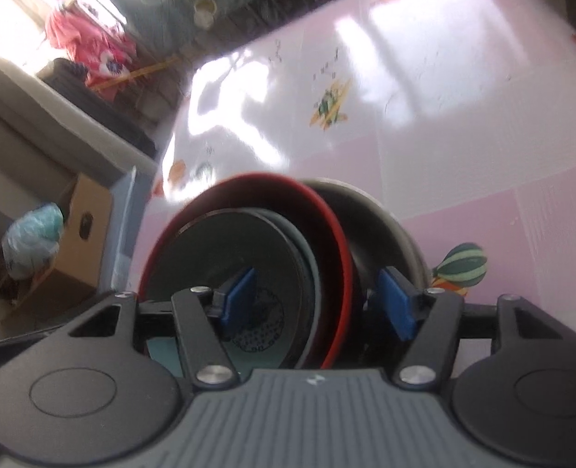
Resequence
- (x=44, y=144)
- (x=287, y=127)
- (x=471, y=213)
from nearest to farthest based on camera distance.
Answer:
1. (x=471, y=213)
2. (x=287, y=127)
3. (x=44, y=144)

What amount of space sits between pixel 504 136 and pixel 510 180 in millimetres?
43

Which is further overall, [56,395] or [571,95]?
[571,95]

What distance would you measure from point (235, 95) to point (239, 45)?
1651 mm

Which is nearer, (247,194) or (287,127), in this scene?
(247,194)

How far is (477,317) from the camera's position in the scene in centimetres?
8.4

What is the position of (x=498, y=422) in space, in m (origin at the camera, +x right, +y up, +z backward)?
(0.032, -0.032, -0.042)

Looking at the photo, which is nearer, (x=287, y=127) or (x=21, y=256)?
(x=287, y=127)

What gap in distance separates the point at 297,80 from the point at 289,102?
0.142 ft

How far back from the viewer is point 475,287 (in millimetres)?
212

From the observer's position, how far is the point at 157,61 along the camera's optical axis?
199.5 centimetres

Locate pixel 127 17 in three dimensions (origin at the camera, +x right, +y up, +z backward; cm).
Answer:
(-101.7, 127.4, -165.7)

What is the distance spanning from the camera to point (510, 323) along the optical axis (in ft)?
0.233

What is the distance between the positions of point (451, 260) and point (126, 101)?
243.8cm

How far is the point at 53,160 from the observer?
3.736 ft

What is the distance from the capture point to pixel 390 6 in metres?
0.395

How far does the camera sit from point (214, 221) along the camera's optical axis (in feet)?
0.643

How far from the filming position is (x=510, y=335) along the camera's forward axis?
0.066m

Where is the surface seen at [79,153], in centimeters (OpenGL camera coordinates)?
(-79.3, 27.9, -111.6)

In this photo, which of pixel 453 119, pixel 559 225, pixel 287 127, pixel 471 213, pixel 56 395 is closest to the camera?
pixel 56 395

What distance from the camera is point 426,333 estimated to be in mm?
73

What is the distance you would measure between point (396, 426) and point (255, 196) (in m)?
0.169

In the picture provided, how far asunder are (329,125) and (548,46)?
9.94 inches
